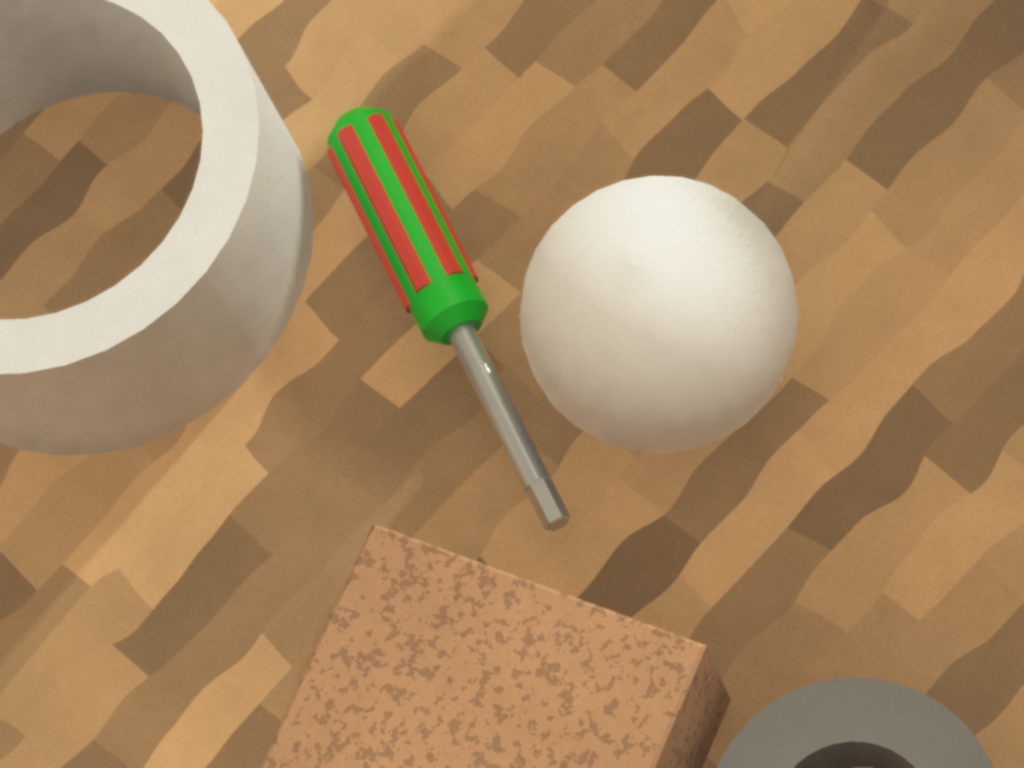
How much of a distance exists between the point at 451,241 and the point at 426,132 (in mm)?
35

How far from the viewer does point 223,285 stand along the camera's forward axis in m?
0.692

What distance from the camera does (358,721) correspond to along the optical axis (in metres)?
0.649

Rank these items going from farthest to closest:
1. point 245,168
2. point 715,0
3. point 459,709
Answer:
point 715,0
point 245,168
point 459,709

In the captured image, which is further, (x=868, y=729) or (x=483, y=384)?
(x=483, y=384)

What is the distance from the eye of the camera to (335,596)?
2.304ft

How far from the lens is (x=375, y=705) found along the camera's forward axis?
0.650 m

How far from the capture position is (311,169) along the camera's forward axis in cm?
74.1

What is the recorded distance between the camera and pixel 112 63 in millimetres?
743

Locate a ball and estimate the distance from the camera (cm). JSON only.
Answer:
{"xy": [658, 314], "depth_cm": 65.3}

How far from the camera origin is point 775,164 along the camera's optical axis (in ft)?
2.363

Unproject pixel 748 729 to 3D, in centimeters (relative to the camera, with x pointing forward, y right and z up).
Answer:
(65.5, 4.7, -6.8)

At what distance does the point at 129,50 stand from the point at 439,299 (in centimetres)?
9.3

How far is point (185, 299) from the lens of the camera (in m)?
0.682

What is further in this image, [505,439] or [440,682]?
[505,439]

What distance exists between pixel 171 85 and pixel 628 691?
7.44 inches

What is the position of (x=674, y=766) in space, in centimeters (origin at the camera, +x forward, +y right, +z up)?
(65.0, 3.2, -7.5)

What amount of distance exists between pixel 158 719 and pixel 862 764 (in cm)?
14.8
